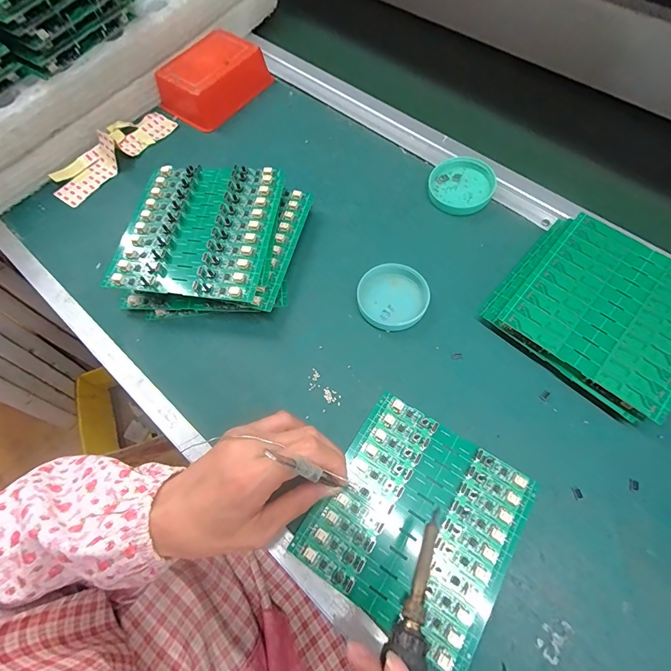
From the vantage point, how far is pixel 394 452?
28.6cm

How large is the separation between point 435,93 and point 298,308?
1.309ft

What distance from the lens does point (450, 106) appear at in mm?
510

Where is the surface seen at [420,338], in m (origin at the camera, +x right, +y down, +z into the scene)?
(0.076, 0.003, 0.322)

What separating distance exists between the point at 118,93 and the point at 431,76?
40.6cm

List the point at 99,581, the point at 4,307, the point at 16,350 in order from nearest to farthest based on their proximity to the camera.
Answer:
the point at 99,581
the point at 4,307
the point at 16,350

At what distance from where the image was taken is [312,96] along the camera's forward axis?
464 mm

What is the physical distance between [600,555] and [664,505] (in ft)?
0.204

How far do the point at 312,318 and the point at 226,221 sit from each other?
0.119 m

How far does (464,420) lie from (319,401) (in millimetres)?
120

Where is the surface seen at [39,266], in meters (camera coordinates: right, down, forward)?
(-0.307, -0.071, 0.374)

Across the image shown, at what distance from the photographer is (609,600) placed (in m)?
0.244

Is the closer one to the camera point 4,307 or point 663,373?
point 663,373

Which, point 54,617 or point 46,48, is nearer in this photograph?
point 54,617

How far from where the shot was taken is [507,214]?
0.377 meters

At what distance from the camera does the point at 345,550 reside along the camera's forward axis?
0.259 meters

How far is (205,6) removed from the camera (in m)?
0.458

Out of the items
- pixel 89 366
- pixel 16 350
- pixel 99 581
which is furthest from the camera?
pixel 89 366

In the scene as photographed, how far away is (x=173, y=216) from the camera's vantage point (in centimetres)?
33.9

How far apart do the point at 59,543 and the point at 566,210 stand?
0.493 meters

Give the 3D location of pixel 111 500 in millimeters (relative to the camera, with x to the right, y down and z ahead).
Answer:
(-149, 110, 241)

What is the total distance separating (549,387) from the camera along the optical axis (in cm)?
30.0

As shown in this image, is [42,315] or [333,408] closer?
[333,408]
